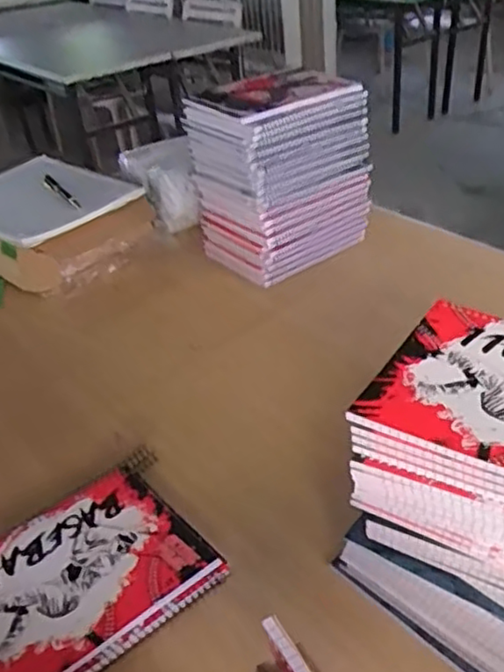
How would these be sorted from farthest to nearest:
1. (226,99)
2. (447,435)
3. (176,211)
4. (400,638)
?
(176,211) → (226,99) → (400,638) → (447,435)

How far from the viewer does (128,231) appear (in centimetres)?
106.6

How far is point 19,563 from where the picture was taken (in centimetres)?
55.0

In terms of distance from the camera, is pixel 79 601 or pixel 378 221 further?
pixel 378 221

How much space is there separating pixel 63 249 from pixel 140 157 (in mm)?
317

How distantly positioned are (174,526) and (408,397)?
25.0 cm

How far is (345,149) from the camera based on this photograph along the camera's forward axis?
0.965 meters

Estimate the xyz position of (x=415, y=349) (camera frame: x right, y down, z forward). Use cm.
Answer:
(11.7, 0.9, 46.8)

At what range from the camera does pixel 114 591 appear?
1.684 ft

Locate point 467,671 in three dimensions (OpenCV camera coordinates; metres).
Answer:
(0.156, 0.243, 0.459)

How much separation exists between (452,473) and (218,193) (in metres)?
0.690

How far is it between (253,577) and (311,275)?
21.45 inches

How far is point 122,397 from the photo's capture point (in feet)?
2.646

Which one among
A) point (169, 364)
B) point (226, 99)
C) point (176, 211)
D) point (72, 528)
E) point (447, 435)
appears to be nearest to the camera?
point (447, 435)

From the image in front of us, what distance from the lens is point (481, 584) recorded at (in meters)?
0.423

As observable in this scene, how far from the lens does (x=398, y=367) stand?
0.453 meters

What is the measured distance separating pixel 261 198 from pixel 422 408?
0.553 metres

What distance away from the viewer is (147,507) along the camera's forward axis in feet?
1.920

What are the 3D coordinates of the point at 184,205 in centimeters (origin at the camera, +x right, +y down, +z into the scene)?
(-11.2, -21.8, 113.6)

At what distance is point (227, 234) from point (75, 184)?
12.26 inches

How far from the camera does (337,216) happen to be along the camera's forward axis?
1.010 m

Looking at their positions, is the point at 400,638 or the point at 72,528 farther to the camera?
the point at 72,528

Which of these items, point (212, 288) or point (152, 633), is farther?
point (212, 288)
